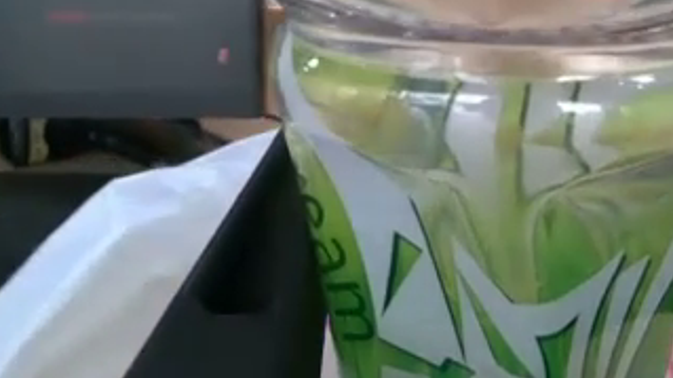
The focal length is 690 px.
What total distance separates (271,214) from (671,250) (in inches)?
2.07

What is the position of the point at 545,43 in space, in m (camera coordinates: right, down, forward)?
(0.022, -0.016, 0.071)

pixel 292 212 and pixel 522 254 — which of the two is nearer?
pixel 522 254

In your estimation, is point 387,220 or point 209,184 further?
point 209,184

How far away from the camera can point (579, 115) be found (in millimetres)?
69

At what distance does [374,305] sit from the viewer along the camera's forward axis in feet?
0.281

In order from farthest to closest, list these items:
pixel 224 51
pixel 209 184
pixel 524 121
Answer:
1. pixel 224 51
2. pixel 209 184
3. pixel 524 121

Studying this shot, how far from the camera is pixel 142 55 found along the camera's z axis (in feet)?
1.379

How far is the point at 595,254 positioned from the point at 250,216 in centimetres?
4.5

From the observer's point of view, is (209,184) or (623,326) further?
(209,184)

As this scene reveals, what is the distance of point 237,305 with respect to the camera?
8.8cm

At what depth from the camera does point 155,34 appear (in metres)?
0.416

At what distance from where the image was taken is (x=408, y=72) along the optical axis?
0.074m

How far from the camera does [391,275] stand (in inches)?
3.22

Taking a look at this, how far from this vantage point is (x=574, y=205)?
0.073 metres

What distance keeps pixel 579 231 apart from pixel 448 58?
0.024 meters

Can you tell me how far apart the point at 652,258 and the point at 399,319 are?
3.2 centimetres

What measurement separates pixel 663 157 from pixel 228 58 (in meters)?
0.360

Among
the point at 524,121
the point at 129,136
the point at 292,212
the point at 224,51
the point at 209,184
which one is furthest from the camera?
the point at 129,136

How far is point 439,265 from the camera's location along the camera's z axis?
0.079 meters

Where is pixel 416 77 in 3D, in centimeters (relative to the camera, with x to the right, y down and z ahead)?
(0.9, -1.2, 7.3)

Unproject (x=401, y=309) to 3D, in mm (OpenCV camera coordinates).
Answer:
(8, 14, 84)

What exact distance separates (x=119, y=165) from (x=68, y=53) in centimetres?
18.6
